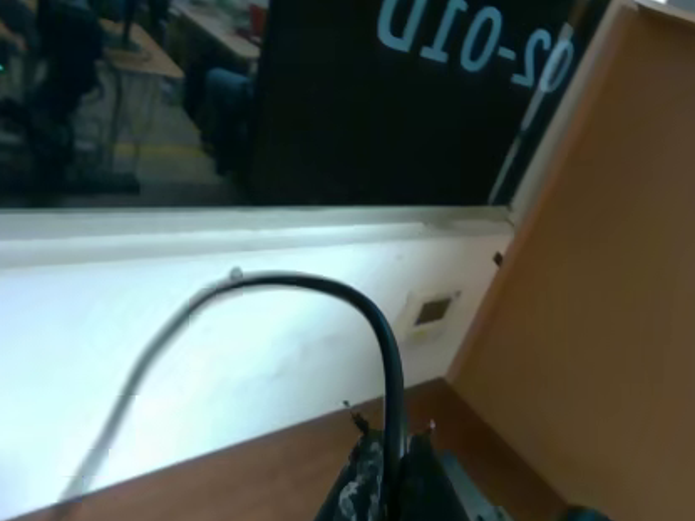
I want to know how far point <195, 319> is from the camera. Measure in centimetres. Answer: About 66.6 cm.
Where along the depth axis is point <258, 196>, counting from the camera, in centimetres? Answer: About 70.6 cm.
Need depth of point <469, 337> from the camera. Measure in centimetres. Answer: About 111.2 cm.
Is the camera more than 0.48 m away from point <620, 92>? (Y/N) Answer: Y.
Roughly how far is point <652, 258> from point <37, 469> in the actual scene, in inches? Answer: About 34.9 in.
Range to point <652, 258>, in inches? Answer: About 32.0 in.
